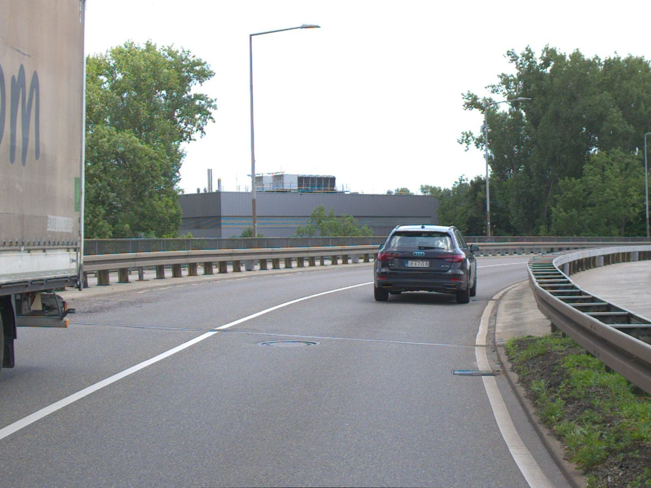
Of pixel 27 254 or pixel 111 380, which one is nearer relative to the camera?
pixel 27 254

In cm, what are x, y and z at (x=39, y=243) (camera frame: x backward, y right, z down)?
(-1197, -246, 0)

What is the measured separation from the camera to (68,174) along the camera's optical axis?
42.6ft

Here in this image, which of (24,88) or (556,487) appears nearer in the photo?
(556,487)

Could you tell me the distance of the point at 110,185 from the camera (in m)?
14.8

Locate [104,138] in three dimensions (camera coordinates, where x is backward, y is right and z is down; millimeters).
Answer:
(-14562, -2310, -1101)

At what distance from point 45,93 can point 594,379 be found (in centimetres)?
531

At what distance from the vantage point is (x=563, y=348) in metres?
14.4

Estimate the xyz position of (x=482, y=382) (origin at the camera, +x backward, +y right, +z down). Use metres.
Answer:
(-13.65, 1.53, 1.35)

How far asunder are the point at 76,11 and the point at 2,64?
8.26 ft

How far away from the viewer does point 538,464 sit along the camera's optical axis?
9.13 metres

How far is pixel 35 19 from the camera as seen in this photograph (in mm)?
11934

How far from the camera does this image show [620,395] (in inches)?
413

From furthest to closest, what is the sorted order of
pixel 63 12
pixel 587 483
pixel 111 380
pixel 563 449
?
1. pixel 111 380
2. pixel 63 12
3. pixel 563 449
4. pixel 587 483

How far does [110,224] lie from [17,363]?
11.0 feet

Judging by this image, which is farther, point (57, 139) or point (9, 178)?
point (57, 139)

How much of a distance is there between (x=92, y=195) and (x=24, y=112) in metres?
2.46

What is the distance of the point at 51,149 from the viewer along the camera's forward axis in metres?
12.4

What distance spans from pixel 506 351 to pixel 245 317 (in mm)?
6316

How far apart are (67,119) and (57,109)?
0.39 m

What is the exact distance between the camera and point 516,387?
43.0 feet

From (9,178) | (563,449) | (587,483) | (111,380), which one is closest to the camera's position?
(587,483)

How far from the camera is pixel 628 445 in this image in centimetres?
846
